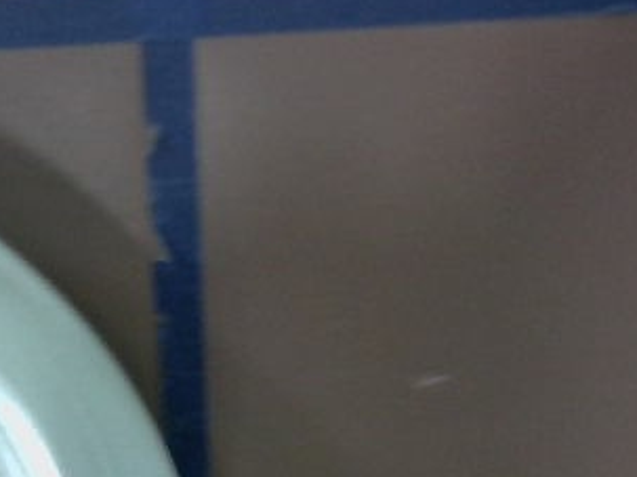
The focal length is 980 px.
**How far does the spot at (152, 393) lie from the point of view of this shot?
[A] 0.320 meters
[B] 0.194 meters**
[B] 0.194 meters

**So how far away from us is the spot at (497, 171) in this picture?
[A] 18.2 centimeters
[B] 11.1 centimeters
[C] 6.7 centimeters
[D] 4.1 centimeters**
[A] 18.2 centimeters

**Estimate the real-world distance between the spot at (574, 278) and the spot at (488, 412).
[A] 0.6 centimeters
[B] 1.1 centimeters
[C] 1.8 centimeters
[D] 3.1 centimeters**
[D] 3.1 centimeters

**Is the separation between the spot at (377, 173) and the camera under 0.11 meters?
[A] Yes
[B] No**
[B] No

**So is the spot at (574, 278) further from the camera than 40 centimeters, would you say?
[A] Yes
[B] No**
[B] No

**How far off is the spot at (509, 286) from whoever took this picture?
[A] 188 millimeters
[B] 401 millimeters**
[A] 188 millimeters

